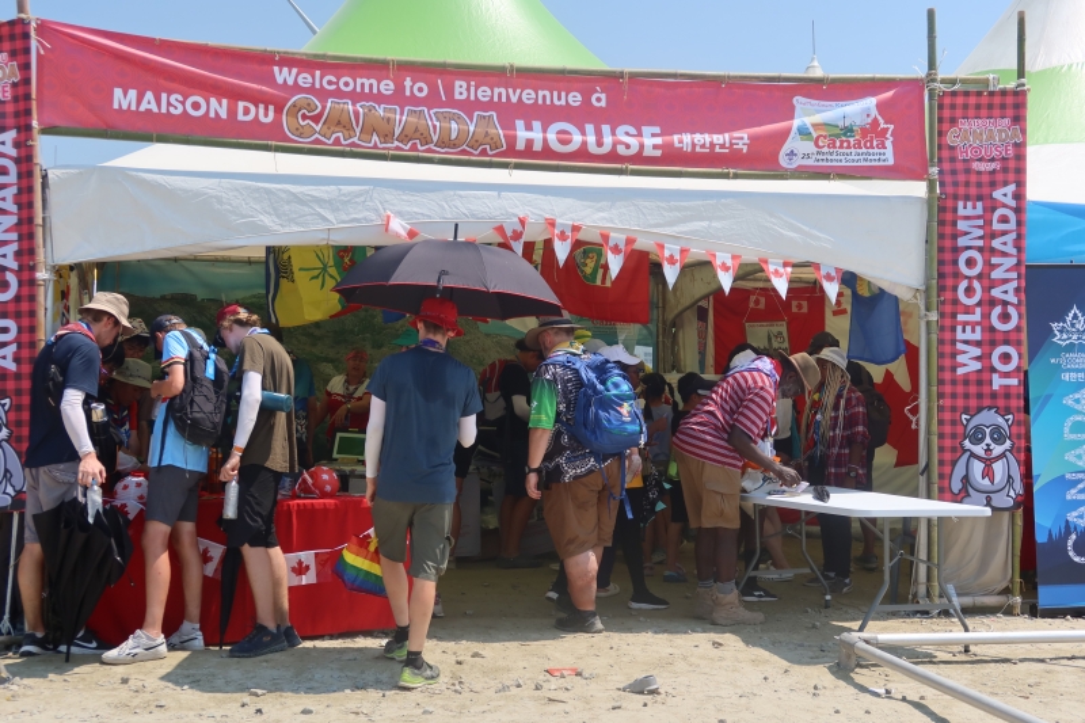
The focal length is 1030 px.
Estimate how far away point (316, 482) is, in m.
5.273
